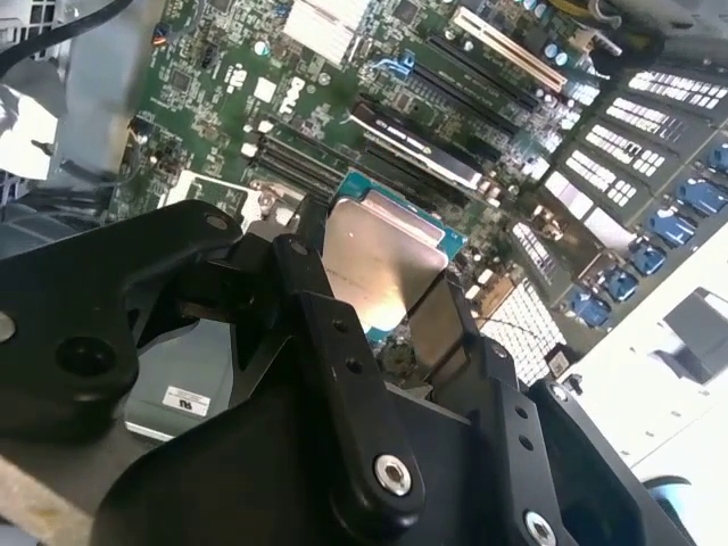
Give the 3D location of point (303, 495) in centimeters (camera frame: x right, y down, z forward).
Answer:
(-0.8, 3.2, 6.3)

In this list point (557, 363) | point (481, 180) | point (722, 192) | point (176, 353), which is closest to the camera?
point (722, 192)

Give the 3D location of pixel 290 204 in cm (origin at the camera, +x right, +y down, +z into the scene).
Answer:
(-5.7, -5.3, 35.2)

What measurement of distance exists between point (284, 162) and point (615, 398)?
447 millimetres

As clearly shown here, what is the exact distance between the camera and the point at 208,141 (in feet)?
1.081

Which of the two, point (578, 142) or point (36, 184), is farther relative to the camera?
point (36, 184)

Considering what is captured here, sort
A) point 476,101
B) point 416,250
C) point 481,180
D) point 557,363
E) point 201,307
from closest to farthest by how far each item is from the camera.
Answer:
1. point 201,307
2. point 416,250
3. point 557,363
4. point 481,180
5. point 476,101

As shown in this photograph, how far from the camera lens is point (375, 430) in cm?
6.8

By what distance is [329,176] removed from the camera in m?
0.341

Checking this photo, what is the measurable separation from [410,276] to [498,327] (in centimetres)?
22.6

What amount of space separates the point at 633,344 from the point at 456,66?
0.676ft

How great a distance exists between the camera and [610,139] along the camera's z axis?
0.955ft

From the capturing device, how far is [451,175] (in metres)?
0.271

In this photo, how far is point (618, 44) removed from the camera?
10.37 inches

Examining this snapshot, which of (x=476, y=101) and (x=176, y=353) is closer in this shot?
(x=476, y=101)

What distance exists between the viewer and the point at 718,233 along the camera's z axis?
0.671ft

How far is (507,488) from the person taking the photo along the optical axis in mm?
70

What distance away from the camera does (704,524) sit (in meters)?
2.044

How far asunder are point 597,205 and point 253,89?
9.47 inches

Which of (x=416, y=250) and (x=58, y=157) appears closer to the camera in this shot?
(x=416, y=250)

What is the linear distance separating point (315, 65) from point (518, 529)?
0.303 m

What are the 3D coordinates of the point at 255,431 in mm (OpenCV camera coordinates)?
(-16, 24, 69)

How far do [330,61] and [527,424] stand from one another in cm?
28.0
